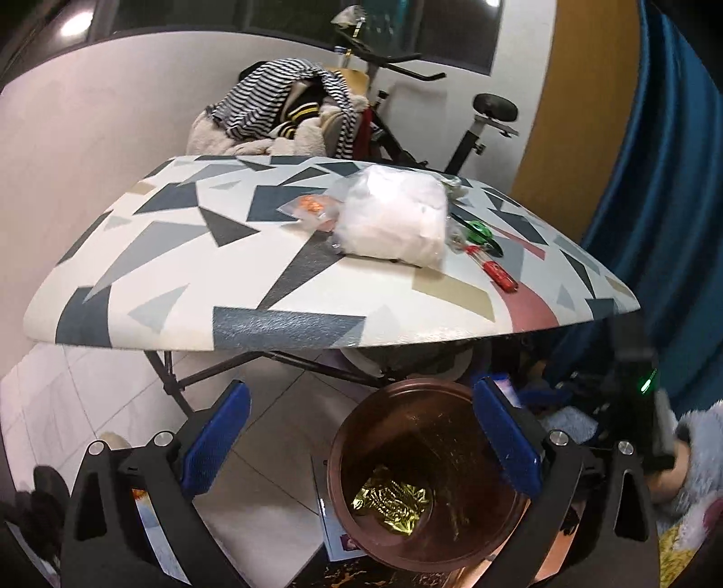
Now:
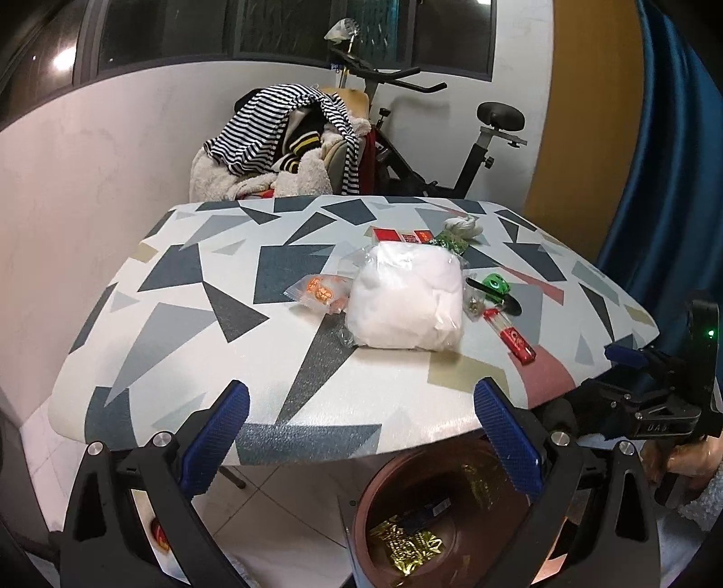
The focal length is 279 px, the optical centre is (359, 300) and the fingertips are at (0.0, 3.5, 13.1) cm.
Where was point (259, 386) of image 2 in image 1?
[243, 279]
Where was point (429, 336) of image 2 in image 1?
[414, 245]
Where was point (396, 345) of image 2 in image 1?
[382, 253]
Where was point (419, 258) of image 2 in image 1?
[408, 178]
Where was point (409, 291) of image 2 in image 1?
[397, 202]
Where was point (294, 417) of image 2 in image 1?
[277, 304]
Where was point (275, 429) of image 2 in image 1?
[256, 313]
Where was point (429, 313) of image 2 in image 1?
[414, 221]
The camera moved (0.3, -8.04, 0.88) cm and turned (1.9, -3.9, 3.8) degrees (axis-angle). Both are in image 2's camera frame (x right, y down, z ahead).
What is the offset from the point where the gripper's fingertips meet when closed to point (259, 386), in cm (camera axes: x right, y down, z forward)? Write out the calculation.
Match in image 1: (243, 279)
Lens distortion: too large to triangulate
Estimated depth ~ 22.7 cm
Right of the camera ~ -8.8 cm
Down from the camera ~ 7.5 cm
From the fingertips = (right, down, depth) - fingertips = (-8.8, 7.5, 22.7) - (0.0, 3.5, 13.1) = (-8.8, 4.0, 9.6) cm
Between the fingers? no
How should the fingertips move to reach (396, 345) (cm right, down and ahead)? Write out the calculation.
Match in image 1: (382, 253)
Lens distortion: small
Without the rotation = (382, 253) rotated by (-1.9, 3.9, -3.8) degrees = (398, 260)
Shift in y = 260 - 345 = -85 px
Pixels from centre = 260 - 300 = -40 px
Depth = (focal length * move down - pixels from centre * move ahead) / shift = (279 * (-8.04) - (-40) * 0.88) / (-85) = (-2243.16 - (-35.2)) / (-85) = -2207.96 / (-85) = 26.0 cm
Right of the camera = (x - centre x) * depth / focal length = (396 - 359) * 26.0 / 279 = 3.4 cm
Down from the camera = (y - centre y) * depth / focal length = (345 - 300) * 26.0 / 279 = 4.2 cm
From the fingertips = (right, down, depth) - fingertips = (3.4, 4.2, 26.0) - (0.0, 3.5, 13.1) = (3.4, 0.7, 12.9) cm
Between the fingers? no
